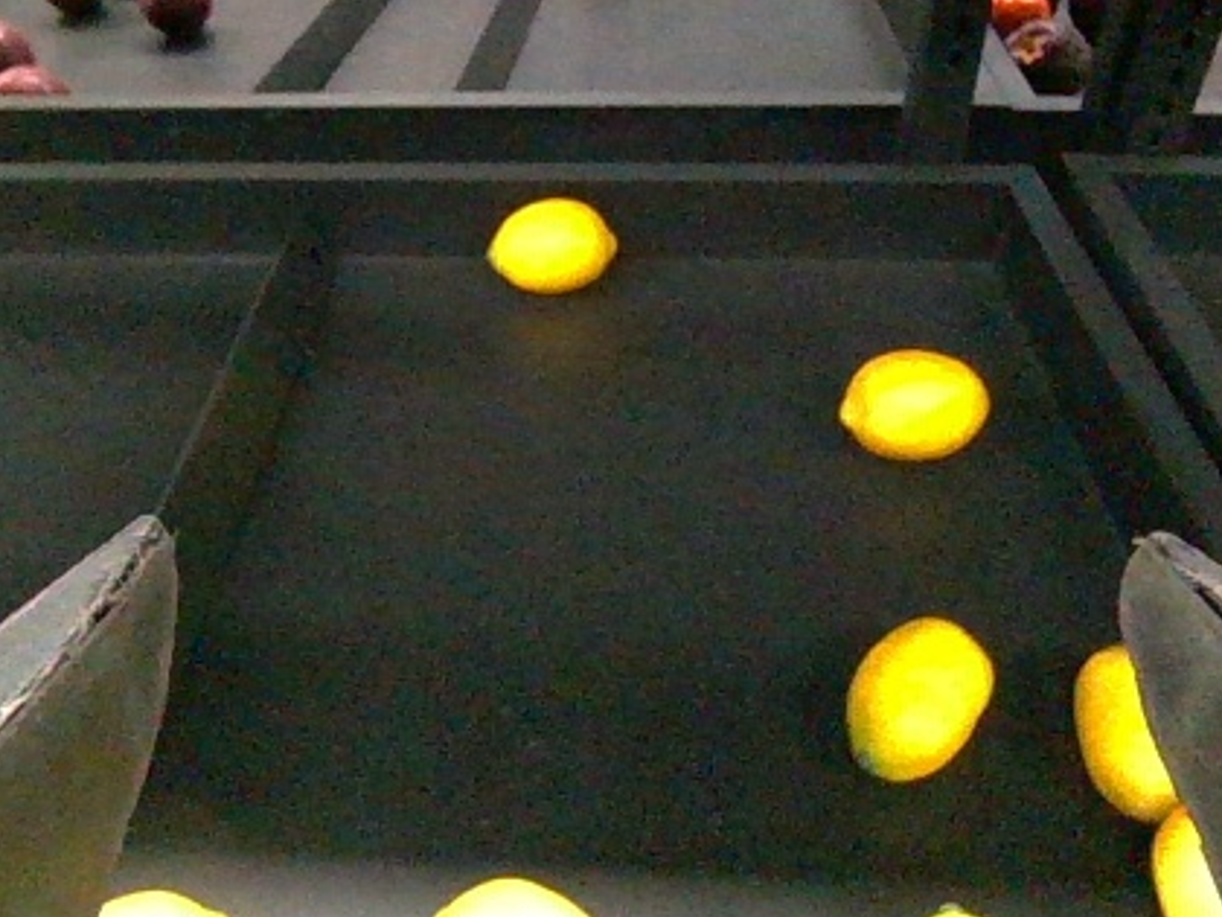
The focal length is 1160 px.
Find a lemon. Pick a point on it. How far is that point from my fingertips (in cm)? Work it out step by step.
Where the fingertips would meet: pixel (644, 571), depth ≈ 10.0 cm
Lemon: pixel (557, 245), depth ≈ 85.5 cm
Ahead = object depth − fingertip depth = 85.5 − 10.0 = 75.5 cm
Right of the fingertips ≈ -0.5 cm
Down from the fingertips ≈ -7.0 cm
Straight-line distance = √(ahead² + right² + down²) = √(75.5² + (-0.5)² + (-7.0)²) = 75.8 cm
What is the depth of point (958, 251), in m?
0.900
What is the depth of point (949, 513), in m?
0.680
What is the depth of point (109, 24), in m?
1.361
